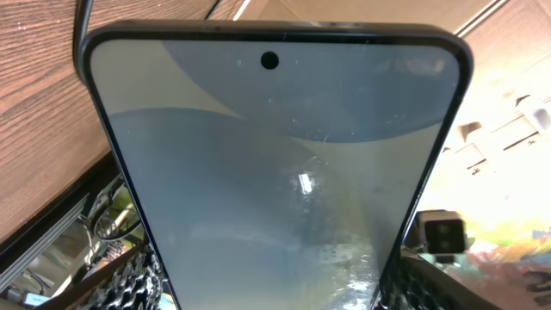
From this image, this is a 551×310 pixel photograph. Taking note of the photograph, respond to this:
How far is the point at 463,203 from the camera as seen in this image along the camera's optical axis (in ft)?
3.500

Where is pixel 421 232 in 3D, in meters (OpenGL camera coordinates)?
(0.159, -0.084, -0.305)

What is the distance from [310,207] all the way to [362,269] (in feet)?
0.098

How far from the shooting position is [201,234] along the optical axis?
0.080 meters

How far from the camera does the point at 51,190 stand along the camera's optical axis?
27.3 centimetres

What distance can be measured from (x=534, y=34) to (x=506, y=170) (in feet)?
1.484

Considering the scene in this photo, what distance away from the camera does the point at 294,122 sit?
0.201 feet

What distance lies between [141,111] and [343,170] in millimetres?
48

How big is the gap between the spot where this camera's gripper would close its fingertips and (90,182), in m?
0.325

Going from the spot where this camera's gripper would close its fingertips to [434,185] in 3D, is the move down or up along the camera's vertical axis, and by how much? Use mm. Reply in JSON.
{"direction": "down", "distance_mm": 79}

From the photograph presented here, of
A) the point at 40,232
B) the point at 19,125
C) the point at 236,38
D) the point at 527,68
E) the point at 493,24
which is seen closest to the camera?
the point at 236,38

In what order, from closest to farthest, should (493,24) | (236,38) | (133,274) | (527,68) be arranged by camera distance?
(236,38) → (133,274) → (493,24) → (527,68)

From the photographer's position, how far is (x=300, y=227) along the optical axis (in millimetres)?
77

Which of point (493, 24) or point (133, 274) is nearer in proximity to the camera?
point (133, 274)

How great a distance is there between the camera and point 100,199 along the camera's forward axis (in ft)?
1.132

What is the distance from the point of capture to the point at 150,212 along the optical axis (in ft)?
0.250

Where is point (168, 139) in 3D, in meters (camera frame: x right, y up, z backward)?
(-0.025, 0.004, -0.064)

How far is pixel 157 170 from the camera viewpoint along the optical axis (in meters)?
0.069

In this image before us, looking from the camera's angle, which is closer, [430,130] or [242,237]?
[430,130]

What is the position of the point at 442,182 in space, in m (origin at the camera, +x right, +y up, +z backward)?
(0.616, -0.102, -1.028)

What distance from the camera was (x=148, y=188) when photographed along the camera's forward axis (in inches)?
2.82

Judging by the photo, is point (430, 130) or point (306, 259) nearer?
point (430, 130)

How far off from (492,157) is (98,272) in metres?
1.148

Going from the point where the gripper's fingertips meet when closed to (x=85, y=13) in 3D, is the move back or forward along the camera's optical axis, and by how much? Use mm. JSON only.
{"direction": "forward", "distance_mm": 49}

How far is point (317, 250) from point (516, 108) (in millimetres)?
1023

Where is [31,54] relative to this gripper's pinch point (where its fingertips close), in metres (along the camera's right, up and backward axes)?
(-0.116, 0.082, -0.037)

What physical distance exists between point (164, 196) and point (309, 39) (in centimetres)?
5.3
